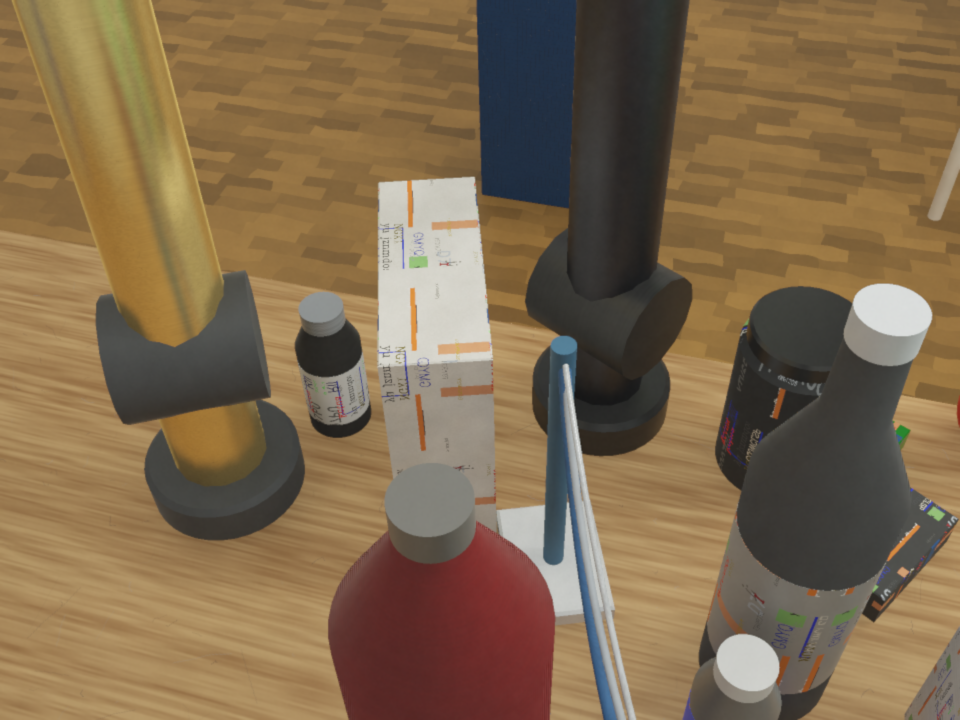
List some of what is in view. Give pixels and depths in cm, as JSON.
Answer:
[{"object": "box", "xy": [436, 333], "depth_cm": 55.9}]

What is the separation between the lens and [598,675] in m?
0.510

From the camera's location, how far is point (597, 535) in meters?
0.685

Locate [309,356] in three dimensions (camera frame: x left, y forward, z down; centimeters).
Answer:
(11.6, 70.7, -0.2)

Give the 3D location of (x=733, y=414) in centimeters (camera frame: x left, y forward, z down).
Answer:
(-16.7, 68.5, 3.6)

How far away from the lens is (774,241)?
7.301 feet

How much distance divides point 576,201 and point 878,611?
0.313 meters

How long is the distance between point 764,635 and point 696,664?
0.103 meters

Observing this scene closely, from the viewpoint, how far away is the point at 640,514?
2.334 feet

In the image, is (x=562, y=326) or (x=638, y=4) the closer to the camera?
(x=638, y=4)

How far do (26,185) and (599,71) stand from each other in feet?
7.231

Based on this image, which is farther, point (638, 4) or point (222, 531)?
point (222, 531)

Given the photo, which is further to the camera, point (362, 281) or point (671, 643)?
point (362, 281)

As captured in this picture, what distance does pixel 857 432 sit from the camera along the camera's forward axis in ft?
1.467

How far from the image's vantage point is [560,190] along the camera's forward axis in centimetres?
228.4

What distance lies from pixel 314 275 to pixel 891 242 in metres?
1.227

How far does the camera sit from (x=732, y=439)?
2.285ft

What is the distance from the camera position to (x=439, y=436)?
0.589m
